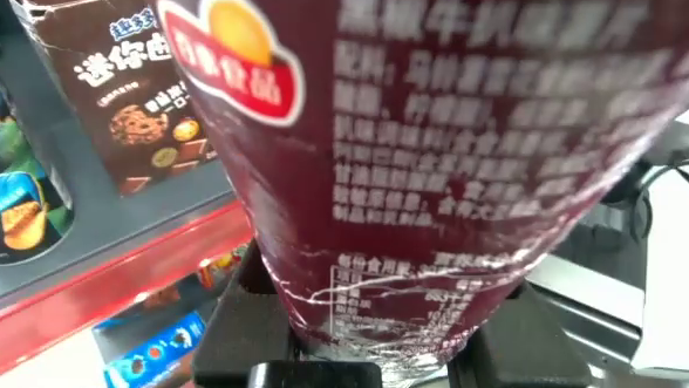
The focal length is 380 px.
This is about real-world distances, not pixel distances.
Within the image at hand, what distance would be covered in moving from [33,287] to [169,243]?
84mm

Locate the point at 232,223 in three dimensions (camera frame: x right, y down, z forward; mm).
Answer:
(-92, 24, 310)

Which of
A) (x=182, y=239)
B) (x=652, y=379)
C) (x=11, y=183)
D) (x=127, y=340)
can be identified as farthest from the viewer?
(x=127, y=340)

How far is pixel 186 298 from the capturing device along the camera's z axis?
1.974 ft

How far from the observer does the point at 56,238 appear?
0.25 meters

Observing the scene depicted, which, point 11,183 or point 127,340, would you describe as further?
point 127,340

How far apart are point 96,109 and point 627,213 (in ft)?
1.88

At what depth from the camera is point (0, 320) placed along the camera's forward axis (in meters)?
0.22

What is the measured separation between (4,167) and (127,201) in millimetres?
88

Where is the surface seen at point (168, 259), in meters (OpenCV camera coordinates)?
(-0.133, 0.049, 0.282)

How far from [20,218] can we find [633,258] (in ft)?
1.91

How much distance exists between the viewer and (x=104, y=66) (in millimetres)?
204

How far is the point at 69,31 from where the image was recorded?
182mm

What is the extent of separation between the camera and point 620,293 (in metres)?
0.42

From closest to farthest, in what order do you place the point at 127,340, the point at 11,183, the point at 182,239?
the point at 11,183 → the point at 182,239 → the point at 127,340

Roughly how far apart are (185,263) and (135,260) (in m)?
0.04

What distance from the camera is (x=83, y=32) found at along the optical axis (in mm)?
186

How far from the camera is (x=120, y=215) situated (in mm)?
274

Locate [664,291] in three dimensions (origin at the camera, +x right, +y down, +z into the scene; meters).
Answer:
(0.345, 0.105, 0.414)

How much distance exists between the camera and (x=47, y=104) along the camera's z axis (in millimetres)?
320

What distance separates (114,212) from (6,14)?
26.1cm

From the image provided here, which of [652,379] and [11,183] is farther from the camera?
[652,379]
